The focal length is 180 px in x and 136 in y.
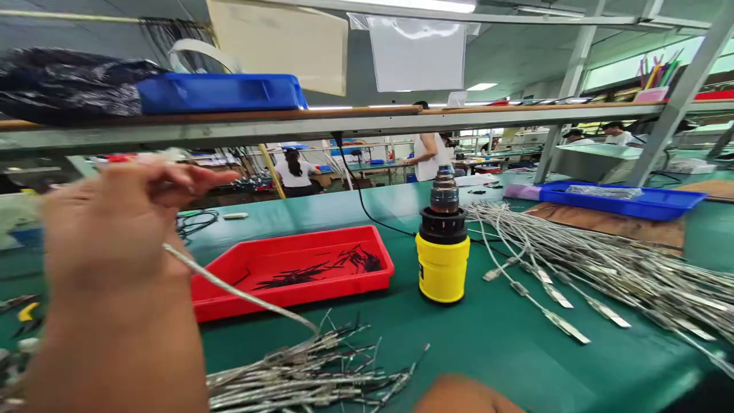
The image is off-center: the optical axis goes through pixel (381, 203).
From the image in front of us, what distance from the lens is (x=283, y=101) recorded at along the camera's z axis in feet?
1.09

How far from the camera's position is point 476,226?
0.57 m

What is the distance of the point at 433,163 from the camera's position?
1559 mm

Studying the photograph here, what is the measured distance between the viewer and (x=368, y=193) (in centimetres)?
243.2

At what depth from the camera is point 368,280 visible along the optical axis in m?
0.31

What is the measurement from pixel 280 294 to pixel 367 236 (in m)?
0.28

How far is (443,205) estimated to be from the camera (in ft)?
0.81

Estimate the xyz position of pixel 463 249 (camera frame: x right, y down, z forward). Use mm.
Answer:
(117, 86, 255)

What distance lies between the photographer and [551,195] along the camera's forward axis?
762 mm

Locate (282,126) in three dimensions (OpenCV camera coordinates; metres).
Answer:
(-0.199, -0.207, 0.360)

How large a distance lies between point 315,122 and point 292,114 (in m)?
0.04

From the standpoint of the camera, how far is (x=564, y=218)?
0.61 meters

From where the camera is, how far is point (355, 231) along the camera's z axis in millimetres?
522

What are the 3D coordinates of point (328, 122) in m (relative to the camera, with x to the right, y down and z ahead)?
(-0.110, -0.229, 0.375)
